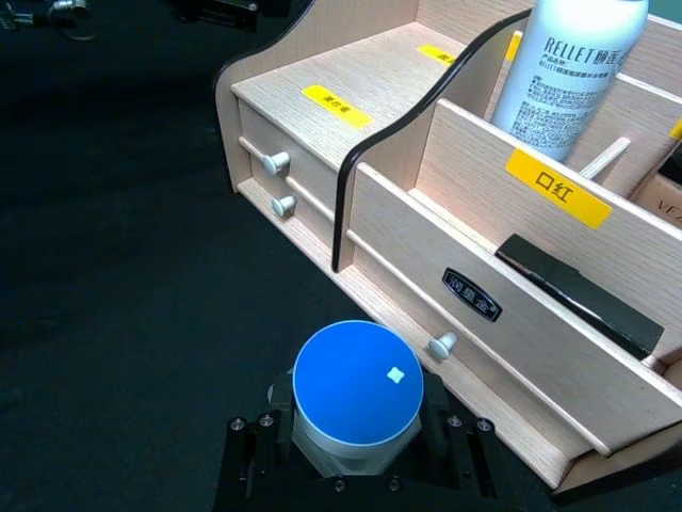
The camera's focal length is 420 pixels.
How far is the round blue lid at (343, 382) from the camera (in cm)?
17.6
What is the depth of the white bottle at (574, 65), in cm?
18.1
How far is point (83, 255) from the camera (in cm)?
27.3
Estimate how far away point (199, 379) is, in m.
0.225
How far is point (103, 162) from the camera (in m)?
0.332
